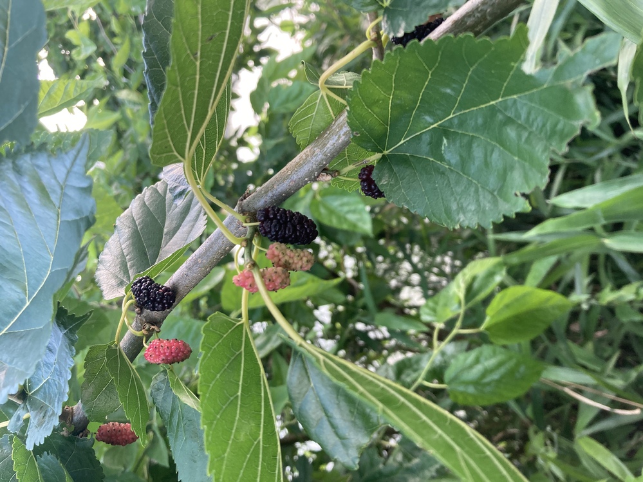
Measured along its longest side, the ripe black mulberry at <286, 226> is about 2.3 cm.
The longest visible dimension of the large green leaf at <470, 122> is 8.6 cm.
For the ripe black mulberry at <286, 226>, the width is 1.2 cm.
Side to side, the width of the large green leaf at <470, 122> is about 6.1 cm.
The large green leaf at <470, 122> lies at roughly 16.5 cm from the camera.
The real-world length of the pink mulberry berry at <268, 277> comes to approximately 2.2 cm.
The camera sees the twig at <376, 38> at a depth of 18.5 cm.
